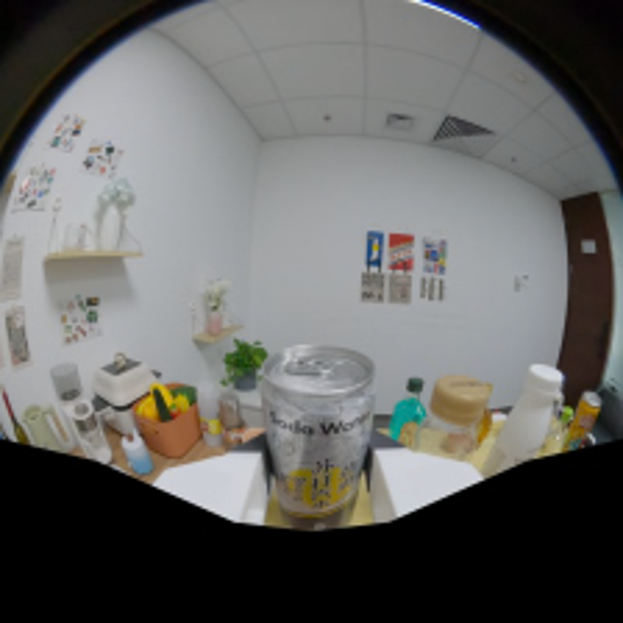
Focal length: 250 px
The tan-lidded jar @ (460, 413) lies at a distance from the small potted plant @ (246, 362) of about 1.3m.
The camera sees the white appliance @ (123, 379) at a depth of 0.5m.
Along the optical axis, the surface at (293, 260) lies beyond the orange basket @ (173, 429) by 1.4m.
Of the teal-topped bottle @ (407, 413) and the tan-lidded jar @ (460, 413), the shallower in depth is the tan-lidded jar.
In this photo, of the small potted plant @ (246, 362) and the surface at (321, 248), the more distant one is the surface at (321, 248).
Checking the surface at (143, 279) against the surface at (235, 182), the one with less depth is the surface at (143, 279).
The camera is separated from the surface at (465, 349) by 1.8m.
